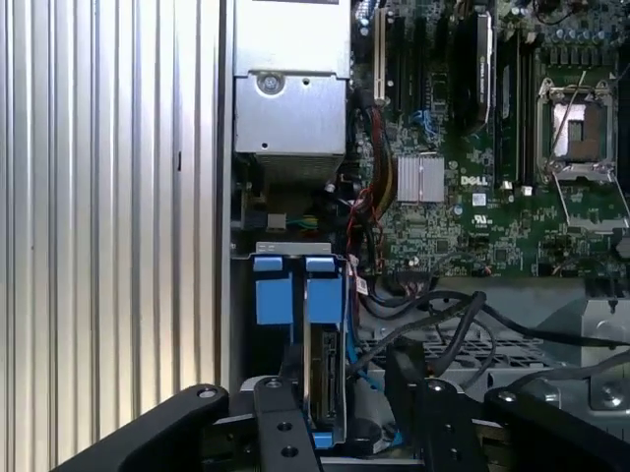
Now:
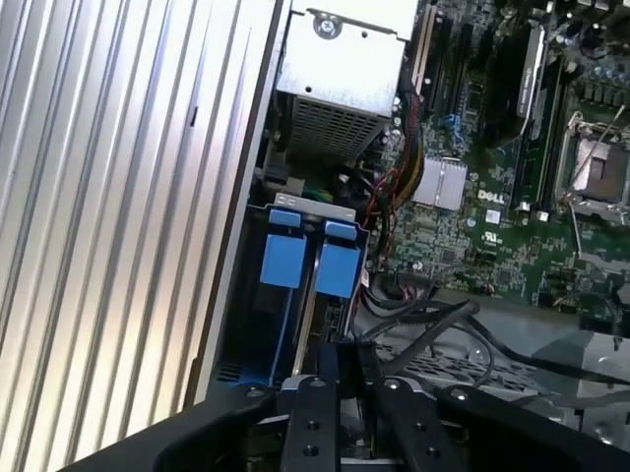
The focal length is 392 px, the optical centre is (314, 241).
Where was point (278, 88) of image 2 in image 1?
[236, 149]
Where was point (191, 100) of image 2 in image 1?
[173, 150]
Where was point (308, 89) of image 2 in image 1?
[264, 145]
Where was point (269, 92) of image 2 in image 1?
[229, 155]
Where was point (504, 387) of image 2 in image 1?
[510, 366]
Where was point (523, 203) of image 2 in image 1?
[505, 182]
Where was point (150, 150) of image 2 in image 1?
[146, 203]
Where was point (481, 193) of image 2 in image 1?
[464, 179]
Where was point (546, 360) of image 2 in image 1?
[550, 331]
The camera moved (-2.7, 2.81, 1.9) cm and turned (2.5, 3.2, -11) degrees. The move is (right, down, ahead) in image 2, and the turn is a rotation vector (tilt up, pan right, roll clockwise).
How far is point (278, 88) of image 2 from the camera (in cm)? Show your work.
Match in image 1: (236, 149)
Lens distortion: small
With the camera's turn undone = (236, 149) rotated by (-2.5, -3.2, 11) degrees = (231, 151)
Parallax in y = 151 - 88 = 63 px
Pixels from centre = 151 - 241 = -90 px
Depth = (focal length · move down - pixels from centre · move ahead) / parallax = (392 · 2.81 - (-90) · 1.9) / 63 = (1101.52 - (-171)) / 63 = 1272.52 / 63 = 20.2 cm
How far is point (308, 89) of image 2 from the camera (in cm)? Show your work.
Match in image 1: (264, 145)
Lens distortion: small
With the camera's turn undone = (264, 145) rotated by (-2.5, -3.2, 11) degrees = (260, 152)
Parallax in y = 152 - 89 = 63 px
Pixels from centre = 152 - 241 = -89 px
Depth = (focal length · move down - pixels from centre · move ahead) / parallax = (392 · 2.81 - (-89) · 1.9) / 63 = (1101.52 - (-169.1)) / 63 = 1270.62 / 63 = 20.2 cm
